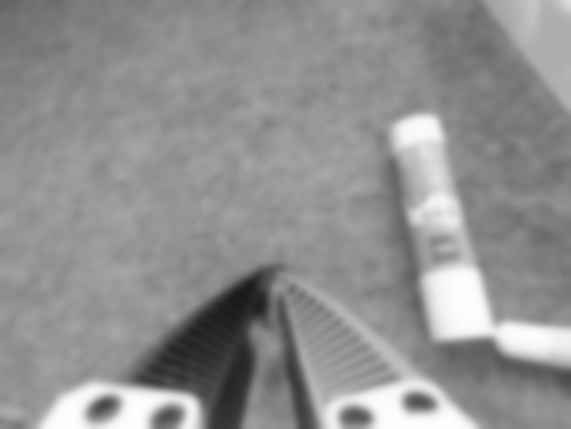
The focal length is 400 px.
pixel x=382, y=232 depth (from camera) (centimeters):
16
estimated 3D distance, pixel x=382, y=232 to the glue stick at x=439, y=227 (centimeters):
3
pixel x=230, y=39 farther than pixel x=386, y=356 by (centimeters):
14
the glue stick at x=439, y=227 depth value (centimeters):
13
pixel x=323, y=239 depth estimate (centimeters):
17
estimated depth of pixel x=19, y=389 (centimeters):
21
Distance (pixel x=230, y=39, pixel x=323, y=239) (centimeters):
13
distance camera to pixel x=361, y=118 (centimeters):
18
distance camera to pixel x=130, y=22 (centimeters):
27
